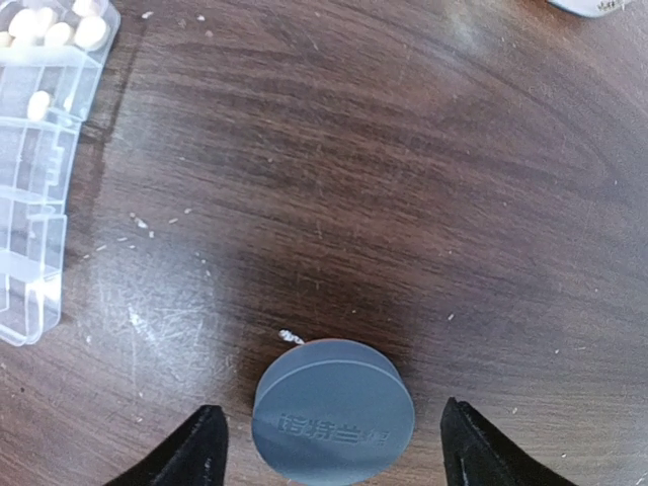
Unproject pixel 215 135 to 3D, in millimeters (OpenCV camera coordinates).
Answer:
(-35, -33, 100)

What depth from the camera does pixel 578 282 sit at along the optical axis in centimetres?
11.7

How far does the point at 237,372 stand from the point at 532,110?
0.143m

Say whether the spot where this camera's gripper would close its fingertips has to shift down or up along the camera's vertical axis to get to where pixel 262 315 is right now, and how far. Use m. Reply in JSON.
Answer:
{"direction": "up", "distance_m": 0.031}

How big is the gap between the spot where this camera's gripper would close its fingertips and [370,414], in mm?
11

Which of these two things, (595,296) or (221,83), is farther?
(595,296)

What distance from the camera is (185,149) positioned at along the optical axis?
0.099 metres

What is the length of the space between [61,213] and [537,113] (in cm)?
17.8

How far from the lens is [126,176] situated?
0.098 m

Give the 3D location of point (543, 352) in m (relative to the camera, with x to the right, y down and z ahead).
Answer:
(0.089, 0.047, 0.119)

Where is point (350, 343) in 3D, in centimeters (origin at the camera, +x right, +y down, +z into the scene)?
(0.7, 3.3, 10.5)

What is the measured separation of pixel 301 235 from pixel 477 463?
8.0 cm

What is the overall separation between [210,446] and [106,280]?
0.066 m

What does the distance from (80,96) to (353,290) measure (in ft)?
0.378

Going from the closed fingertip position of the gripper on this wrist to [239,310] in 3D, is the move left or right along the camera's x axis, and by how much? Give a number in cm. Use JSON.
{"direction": "left", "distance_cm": 3.0}

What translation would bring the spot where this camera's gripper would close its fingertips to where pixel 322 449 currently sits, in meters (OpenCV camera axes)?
(-0.004, 0.010, 0.002)

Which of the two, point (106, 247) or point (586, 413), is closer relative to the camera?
point (106, 247)

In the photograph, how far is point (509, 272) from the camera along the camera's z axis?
0.113m

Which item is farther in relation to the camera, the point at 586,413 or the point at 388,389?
the point at 586,413

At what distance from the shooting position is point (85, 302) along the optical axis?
101 mm

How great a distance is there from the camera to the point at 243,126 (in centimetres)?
10.0

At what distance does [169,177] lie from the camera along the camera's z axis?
0.328 ft

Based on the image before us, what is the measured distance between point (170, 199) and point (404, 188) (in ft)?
0.244

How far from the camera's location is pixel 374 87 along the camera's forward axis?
0.103 meters

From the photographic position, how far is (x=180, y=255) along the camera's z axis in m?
0.103
